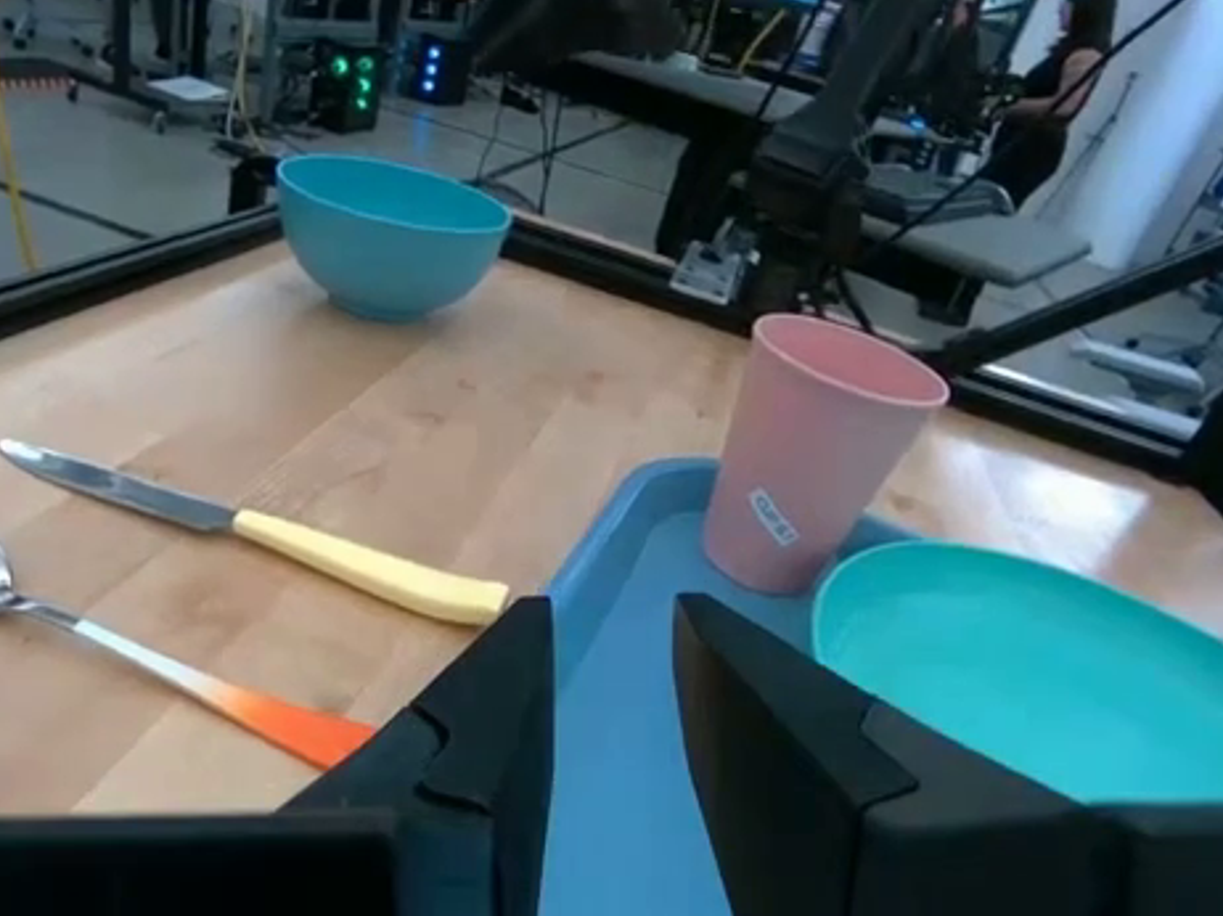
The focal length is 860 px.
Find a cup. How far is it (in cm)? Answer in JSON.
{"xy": [840, 398], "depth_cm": 33.1}
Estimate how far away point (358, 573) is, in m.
0.317
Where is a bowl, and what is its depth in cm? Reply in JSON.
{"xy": [393, 229], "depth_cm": 49.9}
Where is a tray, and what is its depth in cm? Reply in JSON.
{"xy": [628, 856], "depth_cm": 24.7}
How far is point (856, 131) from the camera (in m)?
0.633
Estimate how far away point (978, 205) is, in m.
1.464
